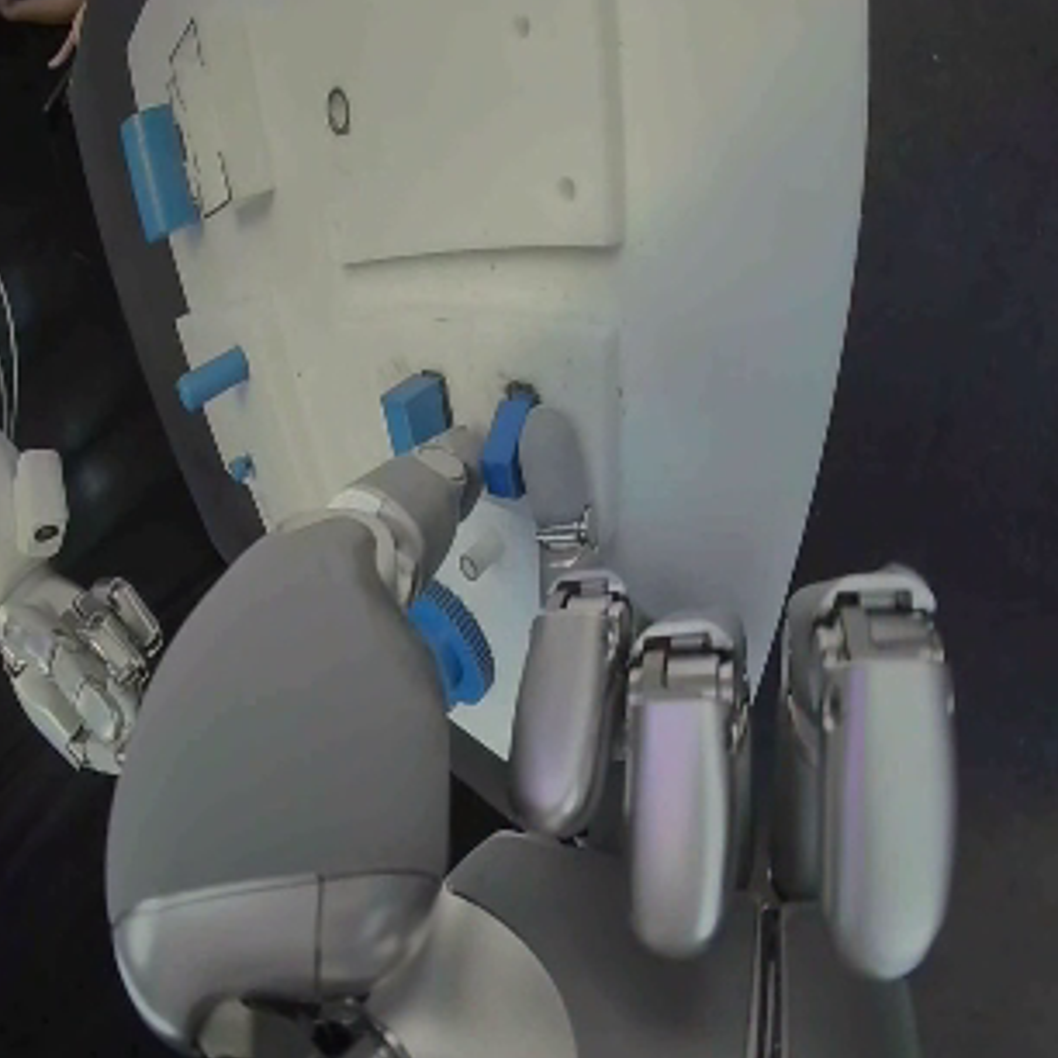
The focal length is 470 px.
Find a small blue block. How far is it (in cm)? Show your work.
Location: (416, 409)
Opposite edges: (385, 420), (449, 406)
Span in the image = √((449 - 385)² + (420 - 406)²) = 66 px
True span ≈ 2.1 cm
Distance = focal length · true span / span in the image = 470 · 2.1 / 66 = 15.0 cm
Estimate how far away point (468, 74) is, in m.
0.088
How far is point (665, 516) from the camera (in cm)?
12.6
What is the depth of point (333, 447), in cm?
22.3
